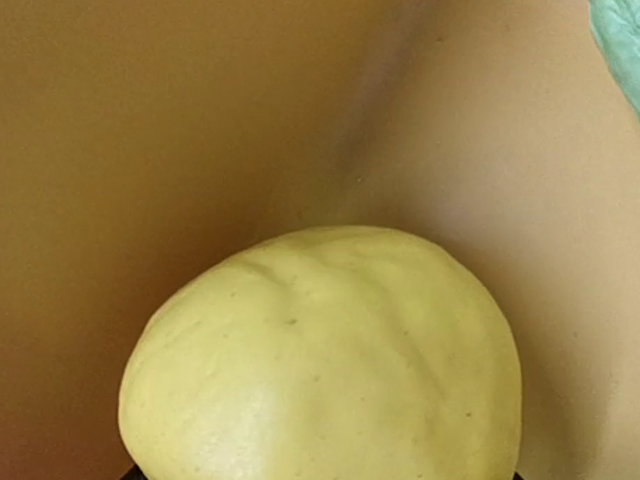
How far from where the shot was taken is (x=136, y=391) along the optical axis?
2.82 inches

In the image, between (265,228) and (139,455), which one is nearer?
(139,455)

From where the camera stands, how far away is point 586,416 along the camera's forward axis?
105mm

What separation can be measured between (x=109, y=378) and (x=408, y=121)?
0.321 feet

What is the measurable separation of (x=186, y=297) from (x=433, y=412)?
4.3 centimetres

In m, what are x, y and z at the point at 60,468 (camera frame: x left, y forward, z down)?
(0.064, 0.098, 0.056)

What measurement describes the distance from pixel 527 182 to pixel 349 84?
0.051 m

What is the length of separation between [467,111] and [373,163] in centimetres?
2.8

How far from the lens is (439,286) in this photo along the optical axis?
0.077 meters

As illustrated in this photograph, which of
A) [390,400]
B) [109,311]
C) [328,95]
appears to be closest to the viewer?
[390,400]

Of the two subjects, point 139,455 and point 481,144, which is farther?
point 481,144

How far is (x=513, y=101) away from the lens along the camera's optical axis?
0.113 metres

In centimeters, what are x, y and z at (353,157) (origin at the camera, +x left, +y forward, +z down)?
(-0.9, 12.6, -2.2)

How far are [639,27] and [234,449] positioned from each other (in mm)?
99

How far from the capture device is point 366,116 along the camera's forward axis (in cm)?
12.2

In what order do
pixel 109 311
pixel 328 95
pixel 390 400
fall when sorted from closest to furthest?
pixel 390 400
pixel 109 311
pixel 328 95

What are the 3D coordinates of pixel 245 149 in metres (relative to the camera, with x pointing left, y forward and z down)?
(0.016, 0.103, -0.020)

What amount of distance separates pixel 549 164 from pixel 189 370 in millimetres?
95

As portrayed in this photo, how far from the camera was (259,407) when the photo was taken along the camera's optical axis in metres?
0.061

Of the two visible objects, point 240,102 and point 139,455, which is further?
point 240,102

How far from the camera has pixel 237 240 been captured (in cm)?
11.5

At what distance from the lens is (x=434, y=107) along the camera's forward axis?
0.120 meters

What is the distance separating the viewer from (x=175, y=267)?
0.103 m
